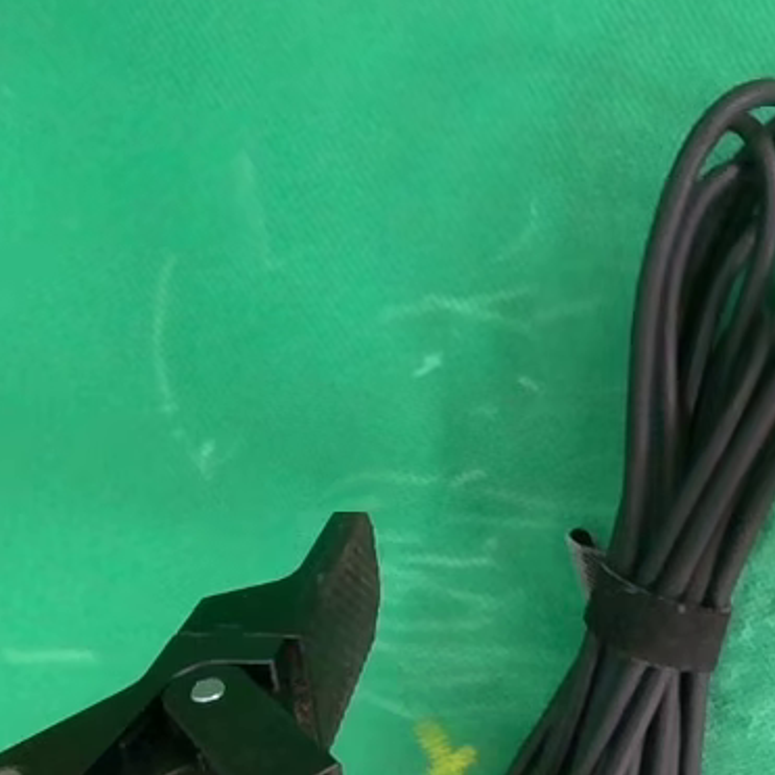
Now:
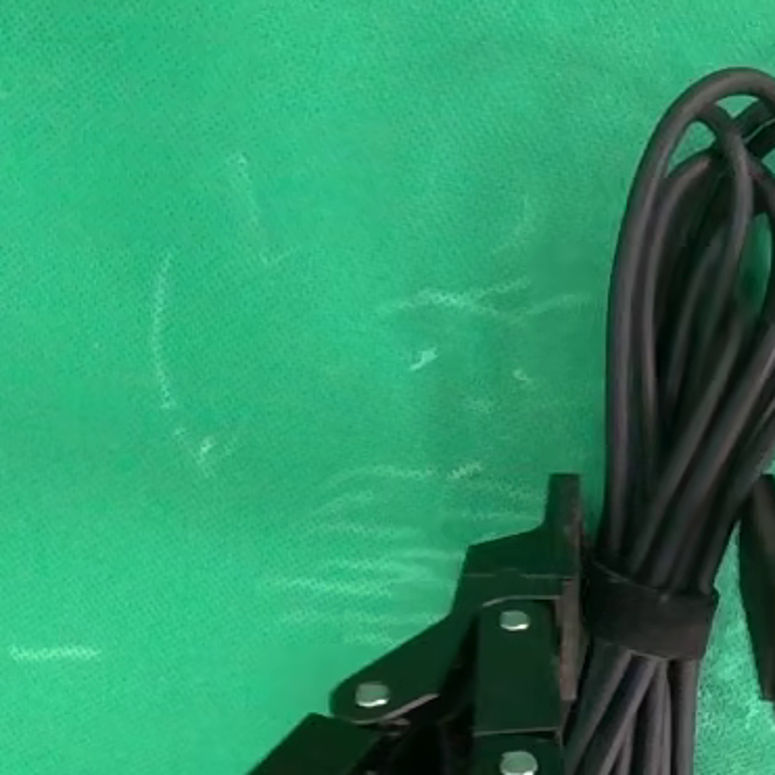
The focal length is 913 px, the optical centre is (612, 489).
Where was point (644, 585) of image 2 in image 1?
[660, 596]
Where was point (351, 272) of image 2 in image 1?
[357, 277]
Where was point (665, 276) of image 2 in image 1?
[674, 285]
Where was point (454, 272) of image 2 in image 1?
[460, 278]
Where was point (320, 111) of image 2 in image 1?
[327, 114]
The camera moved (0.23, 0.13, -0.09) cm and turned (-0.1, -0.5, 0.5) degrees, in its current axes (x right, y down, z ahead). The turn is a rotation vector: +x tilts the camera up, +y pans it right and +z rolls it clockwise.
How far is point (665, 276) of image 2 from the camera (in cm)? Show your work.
Same point in image 1: (674, 285)
Lens distortion: small
With the camera's turn undone = (674, 285) rotated by (0.1, 0.5, -0.5) degrees = (680, 283)
Parallax in x = 680 − 665 = 15 px
Pixels from centre = 680 − 612 = 68 px
Depth = (focal length × move right − pixels from centre × move ahead) ÷ parallax = (913 × 0.23 − 68 × (-0.09)) ÷ 15 = (209.99 − (-6.12)) ÷ 15 = 216.11 ÷ 15 = 14.4 cm
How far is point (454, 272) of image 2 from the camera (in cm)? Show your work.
Same point in image 1: (460, 278)
Lens distortion: small
With the camera's turn undone = (460, 278) rotated by (0.1, 0.5, -0.5) degrees = (466, 278)
Parallax in x = 466 − 454 = 12 px
Pixels from centre = 466 − 612 = -146 px
Depth = (focal length × move right − pixels from centre × move ahead) ÷ parallax = (913 × 0.23 − (-146) × (-0.09)) ÷ 12 = (209.99 − 13.14) ÷ 12 = 196.85 ÷ 12 = 16.4 cm
